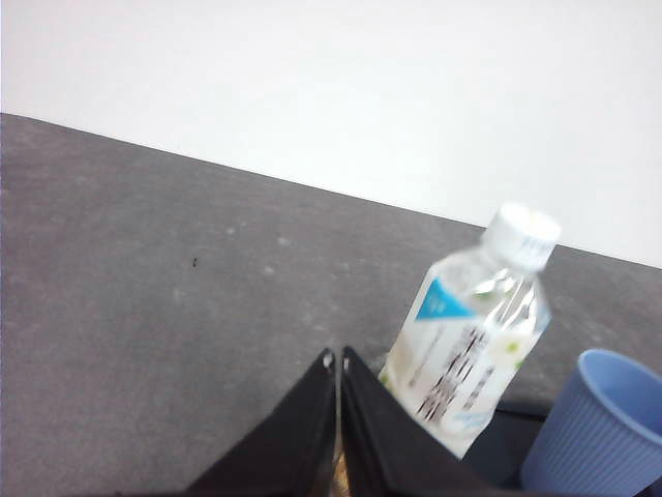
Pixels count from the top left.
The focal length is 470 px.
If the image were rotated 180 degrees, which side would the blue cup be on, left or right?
Left.
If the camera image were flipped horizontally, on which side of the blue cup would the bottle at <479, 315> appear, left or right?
Right.
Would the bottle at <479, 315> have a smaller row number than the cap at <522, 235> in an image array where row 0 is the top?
No.
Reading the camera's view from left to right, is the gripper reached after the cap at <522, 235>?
No.
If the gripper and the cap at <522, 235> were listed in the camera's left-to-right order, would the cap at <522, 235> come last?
Yes.
